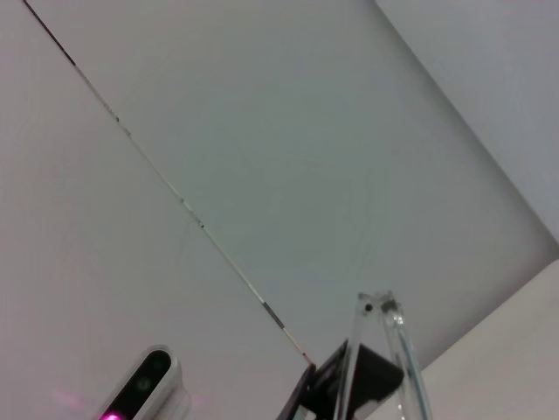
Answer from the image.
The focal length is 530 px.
Query: How far is the spot at (293, 220) from where the picture was taken?
Result: 68.5 cm.
Query: How far is the spot at (397, 197) from where the picture was taken?
Result: 70.9 cm.
Query: How far is the spot at (432, 269) from where the picture was taken?
Result: 73.0 cm.
Query: How far is the spot at (472, 95) from where the picture was taken?
Result: 62.9 cm.
